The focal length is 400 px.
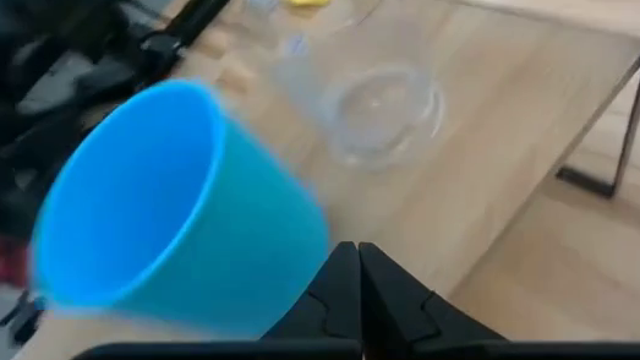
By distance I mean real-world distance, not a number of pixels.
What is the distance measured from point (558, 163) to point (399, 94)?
85 mm

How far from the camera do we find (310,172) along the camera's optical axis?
0.717 ft

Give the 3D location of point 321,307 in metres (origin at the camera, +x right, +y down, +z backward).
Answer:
(0.000, 0.022, -0.069)

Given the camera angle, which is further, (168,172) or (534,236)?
(534,236)

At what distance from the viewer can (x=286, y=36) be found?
0.559 meters

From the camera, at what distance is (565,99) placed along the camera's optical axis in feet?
0.575

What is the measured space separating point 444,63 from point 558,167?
80mm

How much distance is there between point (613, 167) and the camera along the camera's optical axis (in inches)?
11.31

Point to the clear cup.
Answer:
(383, 108)

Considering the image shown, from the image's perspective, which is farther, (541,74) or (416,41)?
(416,41)

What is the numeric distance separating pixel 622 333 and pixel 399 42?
0.225m

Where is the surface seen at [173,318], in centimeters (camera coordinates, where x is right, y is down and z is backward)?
(-4.9, 4.7, -13.3)

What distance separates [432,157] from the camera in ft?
0.622

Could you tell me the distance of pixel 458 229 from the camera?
0.168 meters

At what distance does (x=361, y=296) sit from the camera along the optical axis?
77 mm

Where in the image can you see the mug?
(170, 213)

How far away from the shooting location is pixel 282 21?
58.3cm

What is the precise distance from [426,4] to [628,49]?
10.9 centimetres

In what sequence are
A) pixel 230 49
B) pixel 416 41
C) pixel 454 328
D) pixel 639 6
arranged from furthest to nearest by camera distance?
1. pixel 230 49
2. pixel 639 6
3. pixel 416 41
4. pixel 454 328
